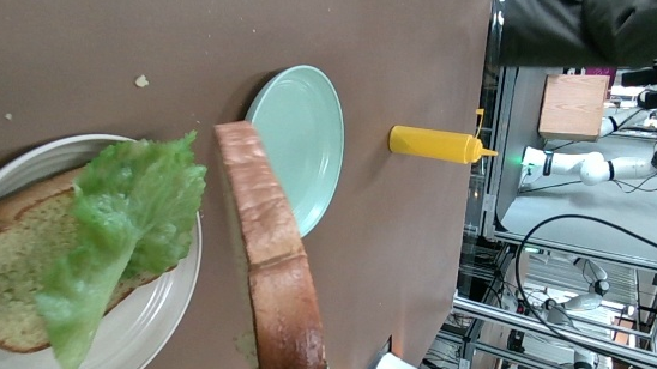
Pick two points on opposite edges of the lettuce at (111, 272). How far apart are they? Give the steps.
Physical size ≈ 15.2 cm
Edge pixels: (82, 361), (156, 143)
Apparent size = √((156 - 82)² + (361 - 143)²) = 230 px
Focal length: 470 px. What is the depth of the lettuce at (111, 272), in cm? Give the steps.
Depth = focal length × physical size / apparent size = 470 × 15.2 / 230 = 31.1 cm
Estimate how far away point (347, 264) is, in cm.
76.6
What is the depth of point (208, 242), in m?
0.46
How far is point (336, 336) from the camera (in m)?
0.78
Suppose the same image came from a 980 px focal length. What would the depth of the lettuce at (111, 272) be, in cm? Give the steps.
Depth = focal length × physical size / apparent size = 980 × 15.2 / 230 = 64.8 cm
